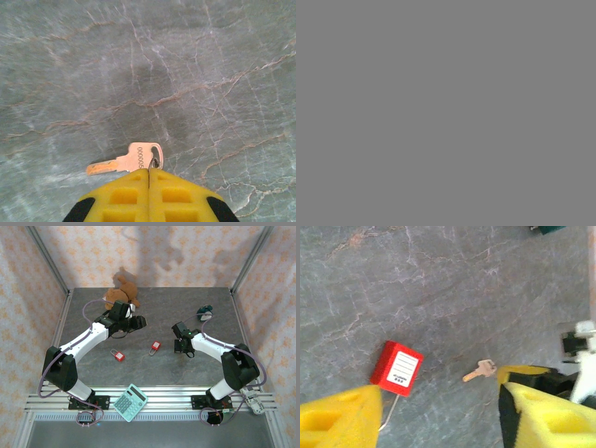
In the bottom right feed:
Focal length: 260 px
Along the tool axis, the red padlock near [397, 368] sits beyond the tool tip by 12.8 cm.
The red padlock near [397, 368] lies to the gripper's left.
